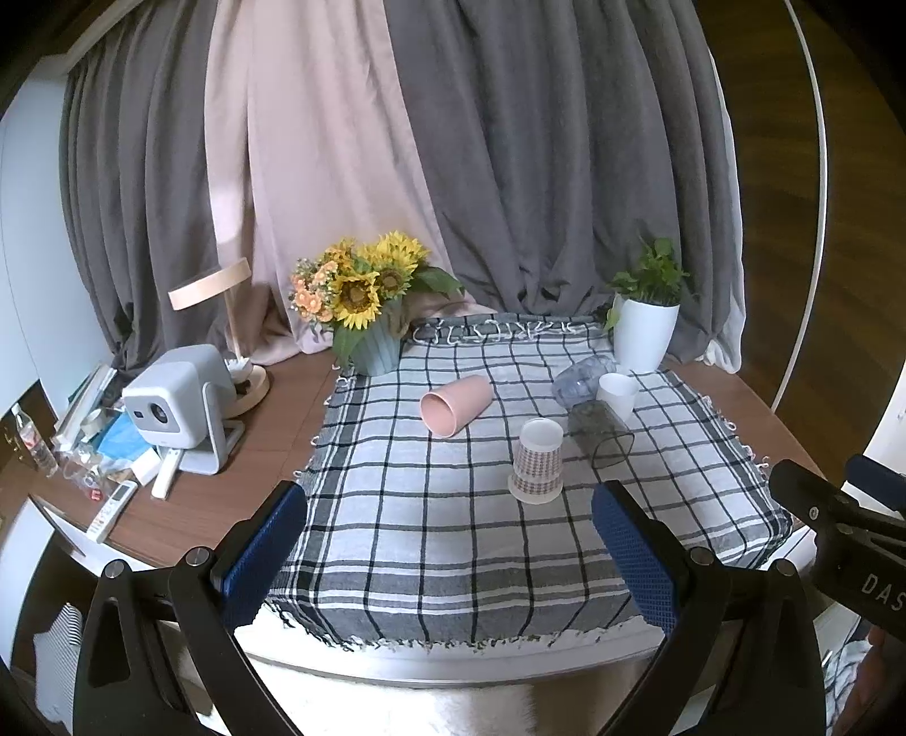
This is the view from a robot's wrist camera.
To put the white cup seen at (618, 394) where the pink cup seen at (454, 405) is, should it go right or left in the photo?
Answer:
left
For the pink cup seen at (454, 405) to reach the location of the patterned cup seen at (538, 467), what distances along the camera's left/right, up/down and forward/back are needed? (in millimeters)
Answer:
95 mm to the right, 66 mm down, 107 mm back
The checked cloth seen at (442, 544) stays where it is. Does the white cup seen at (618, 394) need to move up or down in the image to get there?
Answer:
down
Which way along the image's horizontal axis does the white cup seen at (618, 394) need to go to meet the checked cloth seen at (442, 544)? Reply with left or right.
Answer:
left
